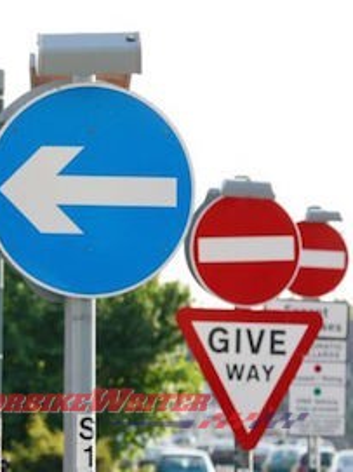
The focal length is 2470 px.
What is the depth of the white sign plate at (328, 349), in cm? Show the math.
Edges: (307, 353), (346, 353)
Actual size ≈ 29.3 cm
Size in pixels = 346 - 307 = 39 px
Depth = focal length · actual size / size in pixels = 2470 · 29.3 / 39 = 1855.7 cm
